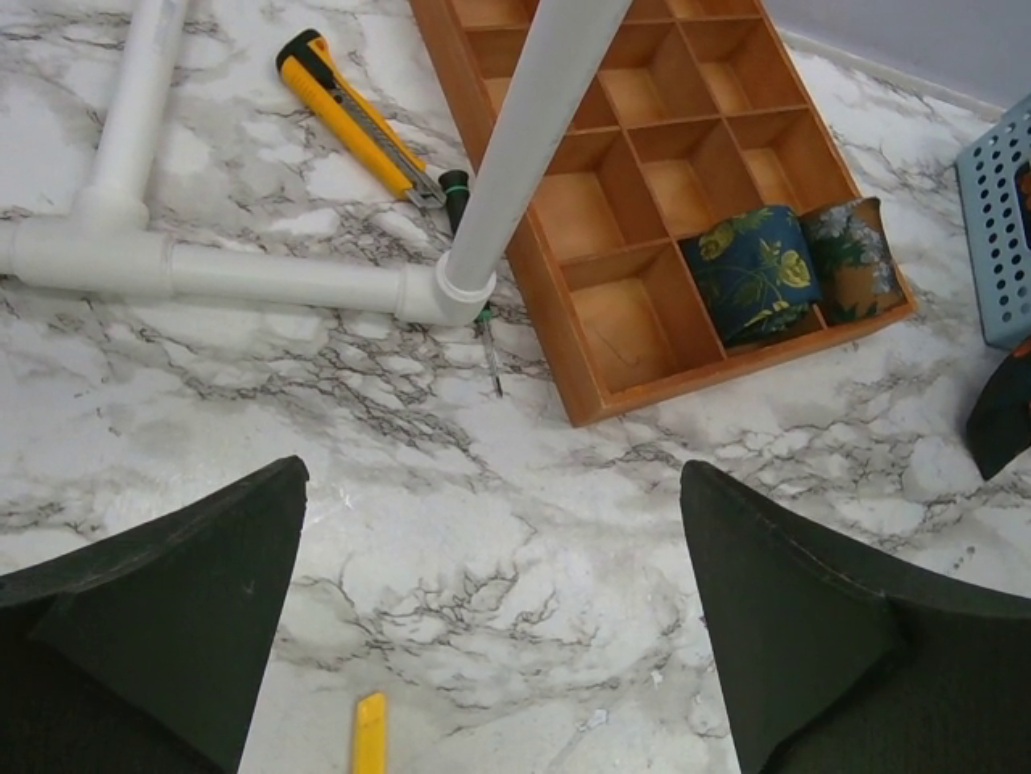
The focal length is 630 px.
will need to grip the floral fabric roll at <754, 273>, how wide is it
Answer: 2.5 inches
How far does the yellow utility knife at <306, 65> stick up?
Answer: 0.8 inches
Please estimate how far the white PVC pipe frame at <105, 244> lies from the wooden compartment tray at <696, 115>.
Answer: 15.2 inches
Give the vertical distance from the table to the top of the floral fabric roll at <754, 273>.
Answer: 3.6 inches
